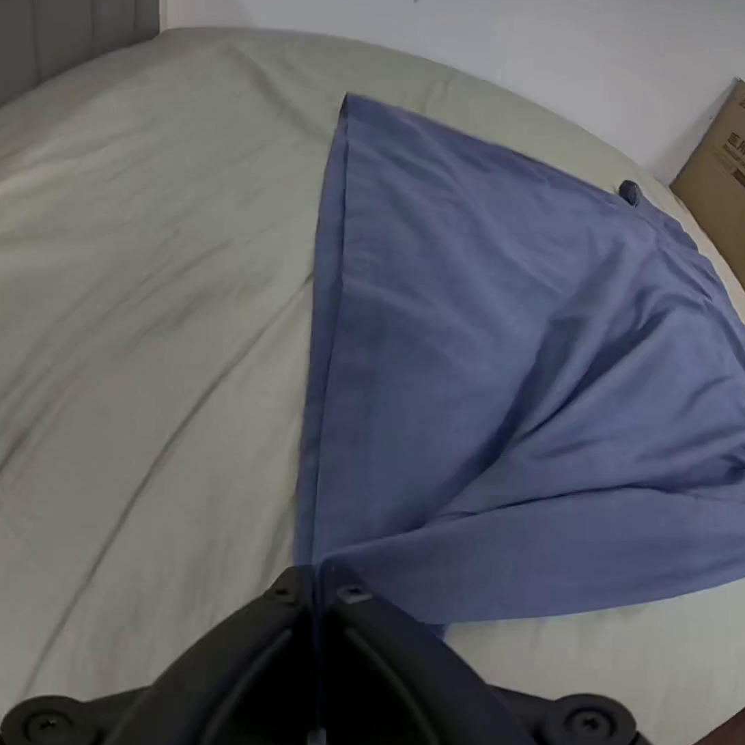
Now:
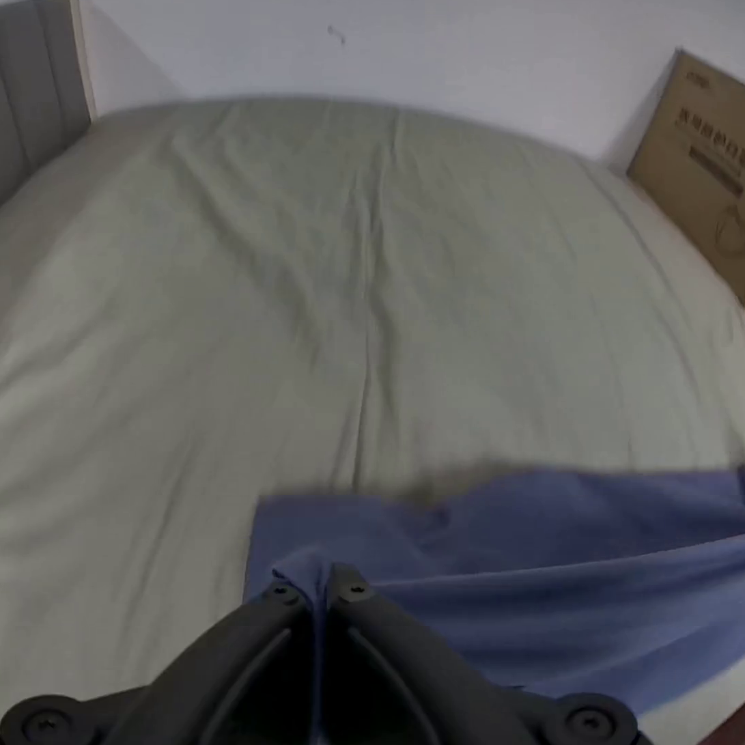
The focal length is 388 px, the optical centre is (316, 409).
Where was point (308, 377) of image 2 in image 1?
[339, 185]
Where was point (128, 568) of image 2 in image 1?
[90, 293]
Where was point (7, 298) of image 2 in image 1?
[51, 117]
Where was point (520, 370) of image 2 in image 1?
[554, 246]
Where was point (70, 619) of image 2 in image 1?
[1, 341]
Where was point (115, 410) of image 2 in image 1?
[132, 179]
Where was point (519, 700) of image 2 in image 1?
on the gripper
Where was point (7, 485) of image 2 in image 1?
out of view
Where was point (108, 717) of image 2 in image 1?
on the gripper
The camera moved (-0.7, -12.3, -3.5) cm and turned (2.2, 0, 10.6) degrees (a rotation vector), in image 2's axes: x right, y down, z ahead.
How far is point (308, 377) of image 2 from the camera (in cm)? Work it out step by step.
Match in image 1: (339, 185)
Lens distortion: too large to triangulate
Depth ≈ 28.0 cm
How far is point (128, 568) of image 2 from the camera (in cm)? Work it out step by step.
Match in image 1: (90, 293)
Lens distortion: too large to triangulate
Depth ≈ 20.0 cm
